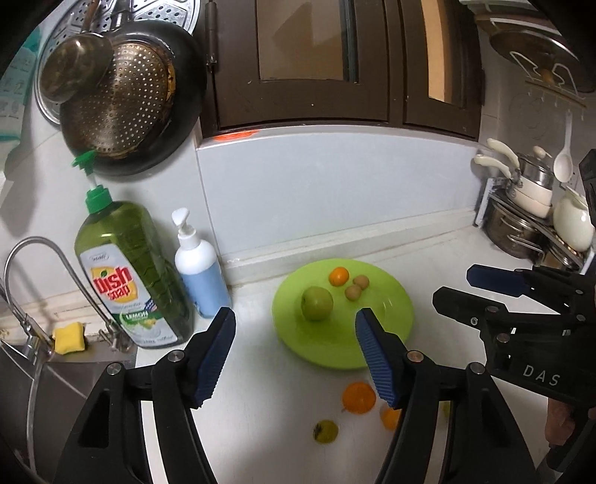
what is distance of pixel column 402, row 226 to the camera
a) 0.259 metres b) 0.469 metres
b

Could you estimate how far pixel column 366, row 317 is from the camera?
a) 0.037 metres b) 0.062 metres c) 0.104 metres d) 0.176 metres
c

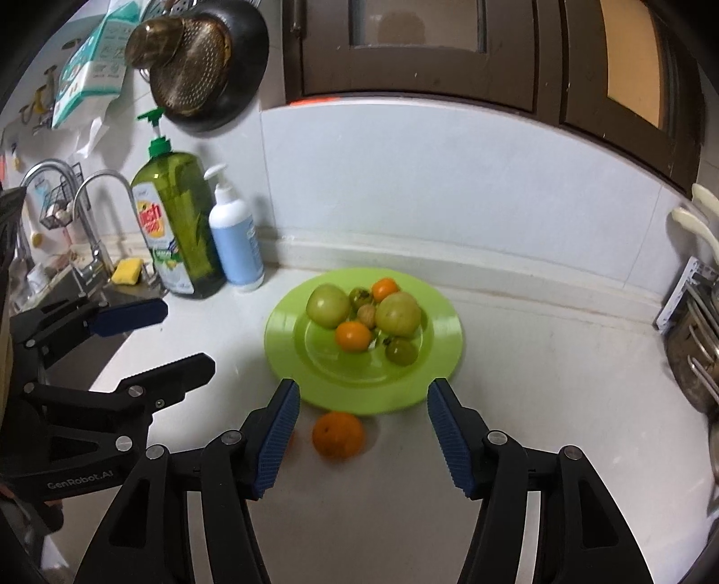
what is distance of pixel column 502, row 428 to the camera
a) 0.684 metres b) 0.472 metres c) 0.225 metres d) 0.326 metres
c

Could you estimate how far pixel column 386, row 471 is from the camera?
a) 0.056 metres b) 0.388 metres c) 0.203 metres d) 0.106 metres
c

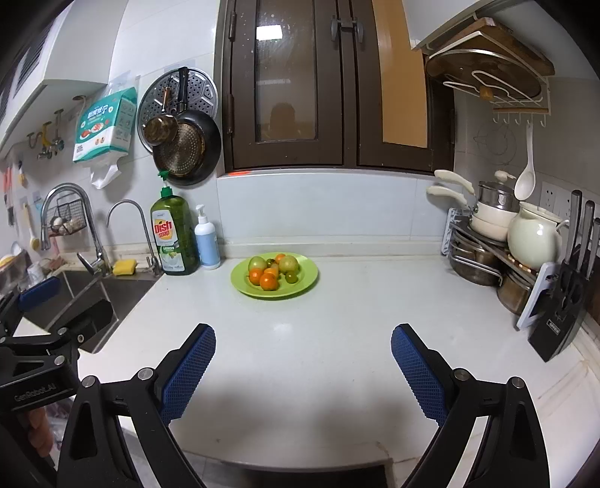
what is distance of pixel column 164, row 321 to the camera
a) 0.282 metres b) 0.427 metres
b

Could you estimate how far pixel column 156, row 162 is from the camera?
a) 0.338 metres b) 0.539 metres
b

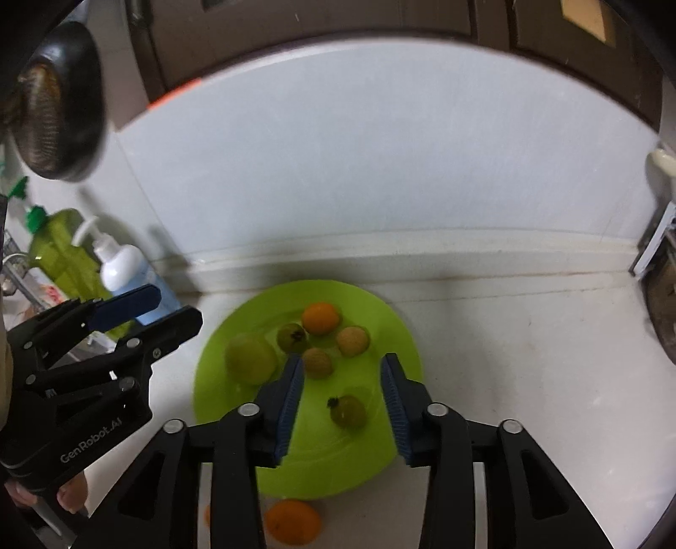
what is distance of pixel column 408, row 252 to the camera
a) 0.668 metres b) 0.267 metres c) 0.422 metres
b

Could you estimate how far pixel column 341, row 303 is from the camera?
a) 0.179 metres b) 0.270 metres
b

